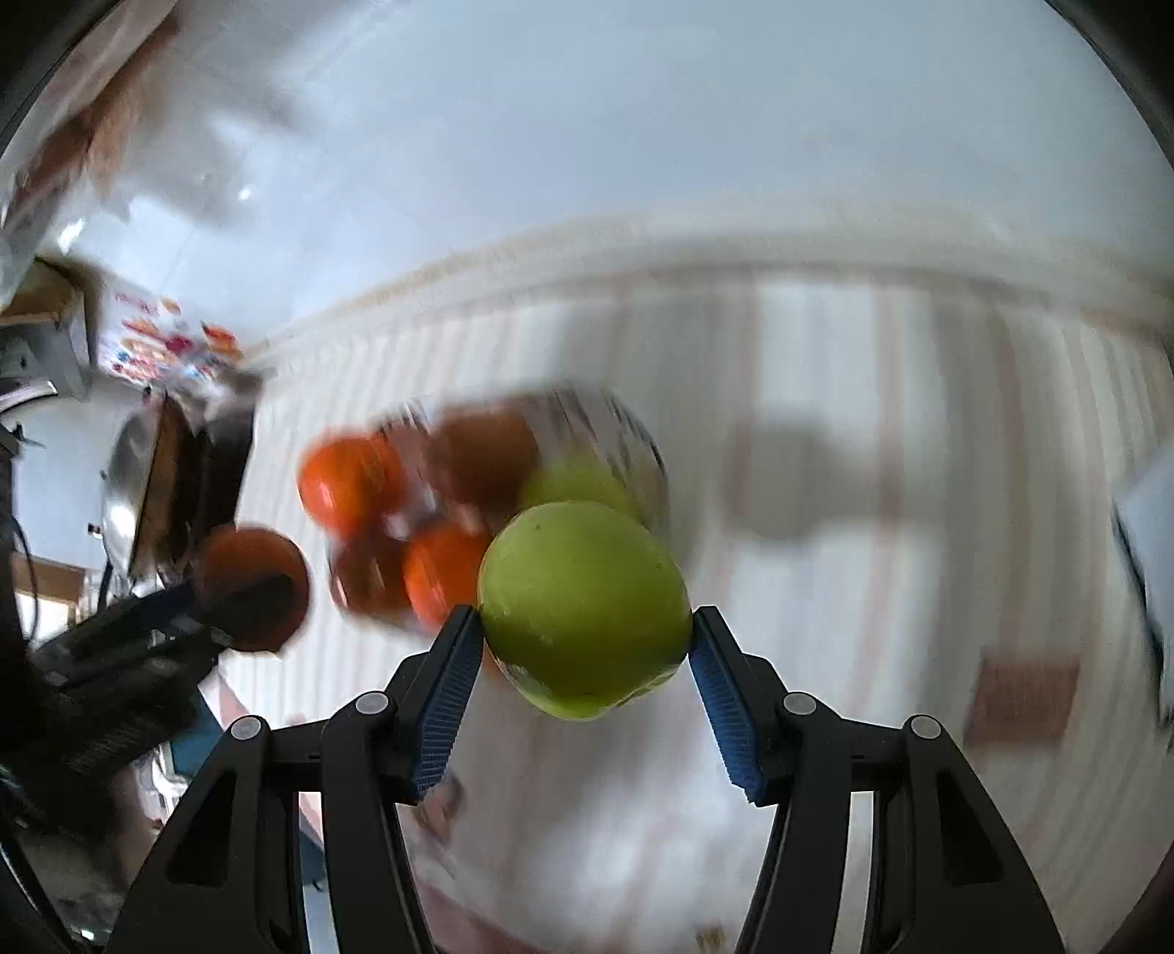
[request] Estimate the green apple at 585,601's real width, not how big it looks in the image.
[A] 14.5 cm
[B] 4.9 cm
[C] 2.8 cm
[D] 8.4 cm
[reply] B
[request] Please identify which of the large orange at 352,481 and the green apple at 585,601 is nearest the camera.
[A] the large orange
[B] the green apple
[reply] B
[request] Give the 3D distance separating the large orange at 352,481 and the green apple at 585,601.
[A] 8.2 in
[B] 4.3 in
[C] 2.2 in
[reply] A
